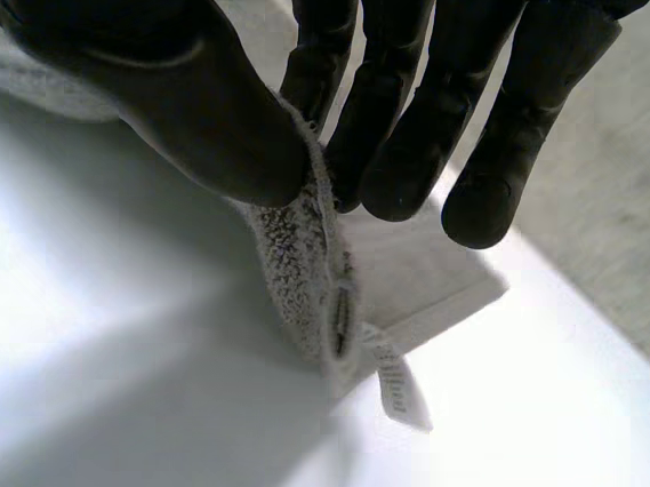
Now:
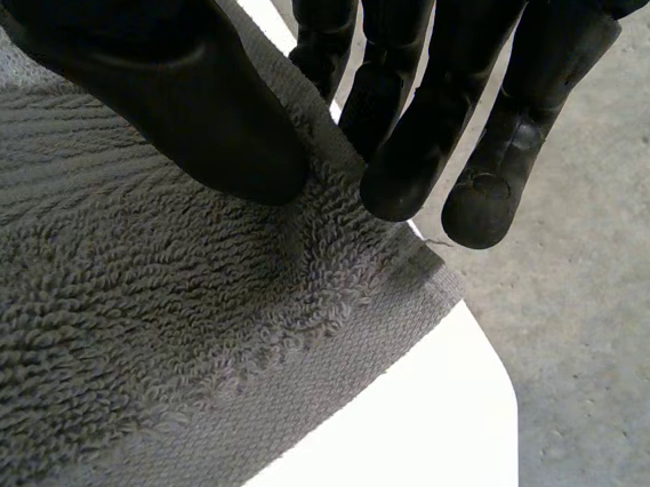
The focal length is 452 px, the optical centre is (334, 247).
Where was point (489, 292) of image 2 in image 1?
[647, 323]
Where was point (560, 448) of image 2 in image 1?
out of view
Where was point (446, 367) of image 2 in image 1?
[624, 398]
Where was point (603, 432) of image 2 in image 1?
out of view
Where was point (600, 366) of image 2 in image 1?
out of view
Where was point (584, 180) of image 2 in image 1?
out of view
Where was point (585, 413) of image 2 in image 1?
out of view
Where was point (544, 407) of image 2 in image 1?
out of view
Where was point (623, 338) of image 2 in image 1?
out of view
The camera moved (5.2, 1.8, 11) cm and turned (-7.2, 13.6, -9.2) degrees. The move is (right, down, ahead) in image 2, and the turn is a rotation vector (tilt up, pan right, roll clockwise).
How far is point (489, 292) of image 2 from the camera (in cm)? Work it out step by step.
In image 1: (647, 323)
Lens distortion: small
With the camera's turn undone = (647, 323) rotated by (7.2, -13.6, 9.2) degrees = (496, 295)
Shift in x = 496 - 489 = 7 px, too small to triangulate
Depth by eye ≈ 54.6 cm
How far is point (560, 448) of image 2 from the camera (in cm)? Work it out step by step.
In image 1: out of view, so can't triangulate
Depth by eye ≈ 56.8 cm
